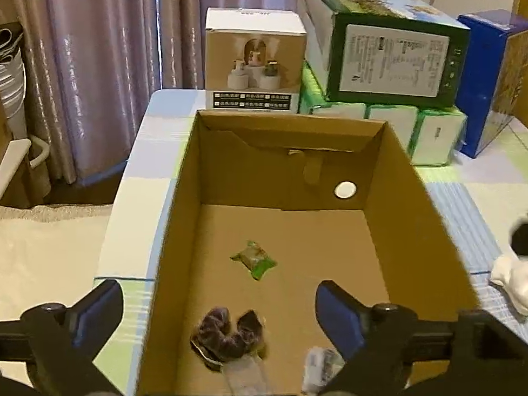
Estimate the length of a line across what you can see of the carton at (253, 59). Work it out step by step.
Physical size: about 13.0 cm
Edge pixels: (205, 57), (302, 62)
Apparent size = sqrt((302 - 205)^2 + (62 - 57)^2) = 97 px
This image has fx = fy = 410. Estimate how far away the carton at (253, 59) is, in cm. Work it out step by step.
Distance from the camera = focal length * physical size / apparent size = 410 * 13.0 / 97 = 54.9 cm
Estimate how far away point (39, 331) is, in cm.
8.4
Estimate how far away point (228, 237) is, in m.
0.456
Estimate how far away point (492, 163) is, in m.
0.587
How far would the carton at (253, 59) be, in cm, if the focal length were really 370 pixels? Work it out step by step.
Distance from the camera = focal length * physical size / apparent size = 370 * 13.0 / 97 = 49.6 cm
